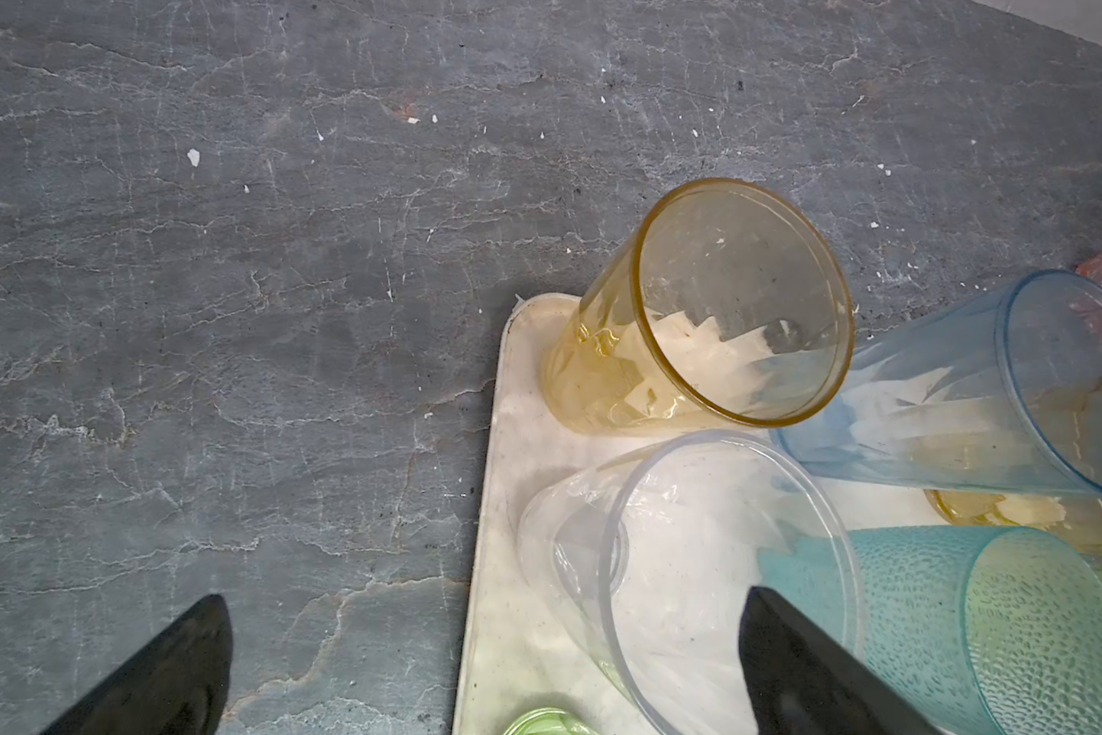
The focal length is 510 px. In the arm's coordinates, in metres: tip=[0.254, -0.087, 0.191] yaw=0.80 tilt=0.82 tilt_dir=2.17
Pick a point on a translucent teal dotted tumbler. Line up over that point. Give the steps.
Translucent teal dotted tumbler: at (996, 633)
Where the gripper would land: (413, 565)
Error right in the image ≈ 0.203 m
Error up in the image ≈ -0.018 m
Image right, in the arm's axes = (cos(yaw), sin(yaw)) = (cos(0.80), sin(0.80)) = (0.697, 0.717)
Image up, in the arm's axes = (-sin(yaw), cos(yaw)) = (-0.717, 0.697)
Move = error right × image right + error up × image up = 0.203 × (0.697, 0.717) + (-0.018) × (-0.717, 0.697) = (0.154, 0.133) m
Target = tip + move = (0.254, -0.087) + (0.154, 0.133) = (0.408, 0.046) m
Distance to move = √(0.154² + 0.133²) = 0.203 m
Lined up to begin with (within 0.02 m)? 0.203 ≥ 0.02, so no
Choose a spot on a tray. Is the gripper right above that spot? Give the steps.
Tray: at (522, 668)
Where the gripper would land: (413, 565)
Error right in the image ≈ 0.055 m
Error up in the image ≈ -0.045 m
Image right, in the arm's axes = (cos(yaw), sin(yaw)) = (cos(0.80), sin(0.80)) = (0.697, 0.717)
Image up, in the arm's axes = (-sin(yaw), cos(yaw)) = (-0.717, 0.697)
Move = error right × image right + error up × image up = 0.055 × (0.697, 0.717) + (-0.045) × (-0.717, 0.697) = (0.071, 0.008) m
Target = tip + move = (0.254, -0.087) + (0.071, 0.008) = (0.325, -0.079) m
Distance to move = √(0.071² + 0.008²) = 0.071 m
Lined up (within 0.02 m)? 0.071 ≥ 0.02, so no
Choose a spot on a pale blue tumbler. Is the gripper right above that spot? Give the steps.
Pale blue tumbler: at (1016, 391)
Where the gripper would land: (413, 565)
Error right in the image ≈ 0.203 m
Error up in the image ≈ 0.059 m
Image right, in the arm's axes = (cos(yaw), sin(yaw)) = (cos(0.80), sin(0.80)) = (0.697, 0.717)
Image up, in the arm's axes = (-sin(yaw), cos(yaw)) = (-0.717, 0.697)
Move = error right × image right + error up × image up = 0.203 × (0.697, 0.717) + 0.059 × (-0.717, 0.697) = (0.099, 0.187) m
Target = tip + move = (0.254, -0.087) + (0.099, 0.187) = (0.353, 0.100) m
Distance to move = √(0.099² + 0.187²) = 0.212 m
Lined up (within 0.02 m)? 0.212 ≥ 0.02, so no
